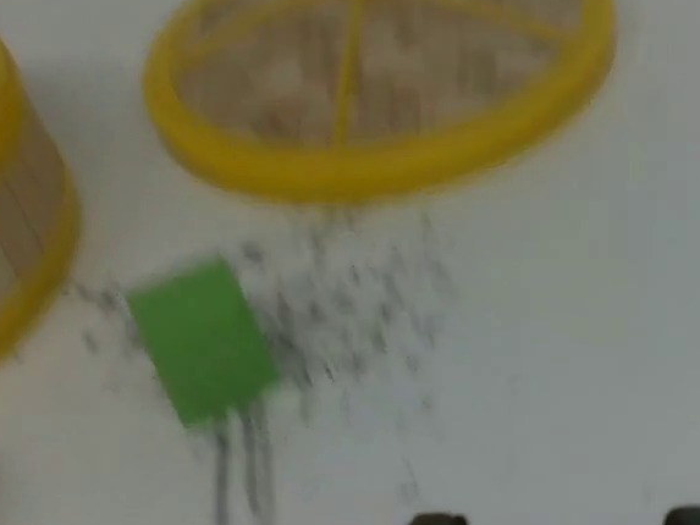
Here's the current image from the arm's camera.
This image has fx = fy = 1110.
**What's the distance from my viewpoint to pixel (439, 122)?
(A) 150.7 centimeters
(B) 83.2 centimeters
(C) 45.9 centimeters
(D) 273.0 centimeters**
C

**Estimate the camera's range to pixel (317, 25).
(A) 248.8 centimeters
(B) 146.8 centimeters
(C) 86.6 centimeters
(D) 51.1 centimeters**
D

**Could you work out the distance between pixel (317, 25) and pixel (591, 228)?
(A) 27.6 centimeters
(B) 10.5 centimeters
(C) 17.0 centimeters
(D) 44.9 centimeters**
C

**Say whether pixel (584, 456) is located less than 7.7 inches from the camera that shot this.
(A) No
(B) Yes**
A

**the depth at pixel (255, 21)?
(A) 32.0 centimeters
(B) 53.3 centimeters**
B

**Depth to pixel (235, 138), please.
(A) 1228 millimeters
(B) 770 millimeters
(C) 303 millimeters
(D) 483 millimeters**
D

